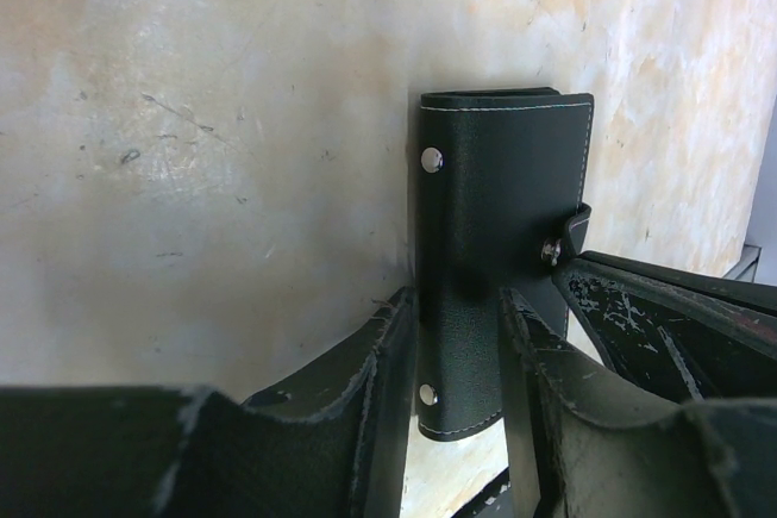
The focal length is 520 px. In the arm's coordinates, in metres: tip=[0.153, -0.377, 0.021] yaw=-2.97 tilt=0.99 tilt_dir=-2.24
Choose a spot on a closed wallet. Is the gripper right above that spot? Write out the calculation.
Closed wallet: pixel (500, 173)
Spot straight below the gripper: (450, 297)
Offset right in the image ≈ 0.016 m
Offset up in the image ≈ 0.035 m
Image right, in the arm's axes = (cos(yaw), sin(yaw)) = (cos(-2.97), sin(-2.97)) = (-0.985, -0.171)
Image up, in the arm's axes = (-sin(yaw), cos(yaw)) = (0.171, -0.985)
Move = offset right × image right + offset up × image up = 0.016 × (-0.985, -0.171) + 0.035 × (0.171, -0.985) = (-0.010, -0.037) m
Goal = tip + move = (0.153, -0.377) + (-0.010, -0.037) = (0.143, -0.414) m
Length of the move = √((-0.010)² + (-0.037)²) = 0.038 m
Lined up (within 0.02 m)? 0.038 ≥ 0.02, so no
